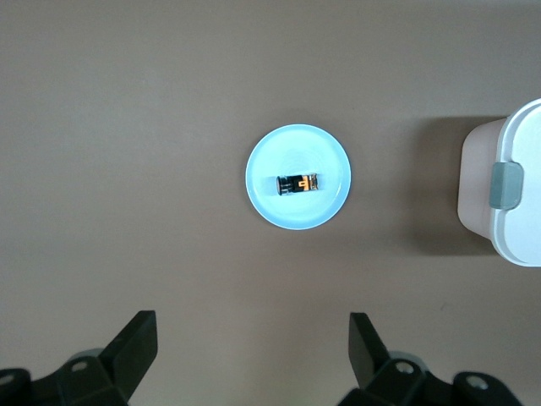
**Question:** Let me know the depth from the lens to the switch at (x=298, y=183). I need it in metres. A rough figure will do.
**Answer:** 0.56 m.

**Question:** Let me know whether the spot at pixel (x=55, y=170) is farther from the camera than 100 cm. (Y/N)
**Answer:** N.

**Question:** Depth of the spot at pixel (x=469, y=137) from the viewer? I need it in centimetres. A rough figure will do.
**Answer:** 57 cm.

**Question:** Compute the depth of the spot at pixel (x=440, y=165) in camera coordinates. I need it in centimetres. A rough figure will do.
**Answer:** 60 cm.

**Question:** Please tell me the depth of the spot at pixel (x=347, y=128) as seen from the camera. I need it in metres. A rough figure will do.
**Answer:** 0.59 m.

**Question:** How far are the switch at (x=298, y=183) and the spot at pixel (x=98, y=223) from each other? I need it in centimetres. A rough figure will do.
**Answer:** 38 cm.

